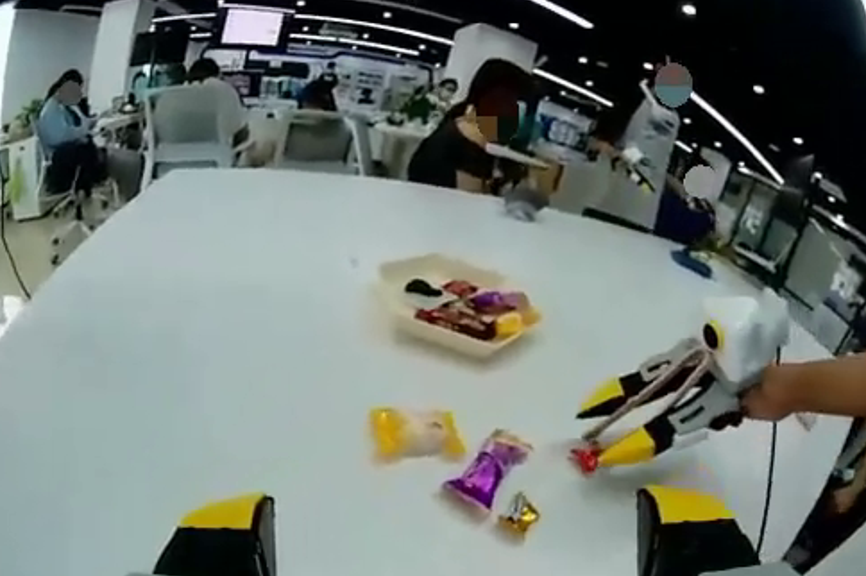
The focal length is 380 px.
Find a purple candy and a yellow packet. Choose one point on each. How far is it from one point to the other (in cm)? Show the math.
Purple candy: pixel (500, 453), depth ≈ 28.8 cm
Yellow packet: pixel (405, 433), depth ≈ 28.6 cm
Offset in the image plane ≈ 7.7 cm
Depth offset = 28.8 - 28.6 = 0.2 cm
Total distance = √(offset in the image plane² + depth offset²) = √(7.7² + 0.2²) = 7.7 cm
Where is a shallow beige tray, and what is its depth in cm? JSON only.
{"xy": [435, 269], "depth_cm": 55.0}
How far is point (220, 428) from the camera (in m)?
0.253
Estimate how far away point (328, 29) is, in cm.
461.5
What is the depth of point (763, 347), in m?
0.224
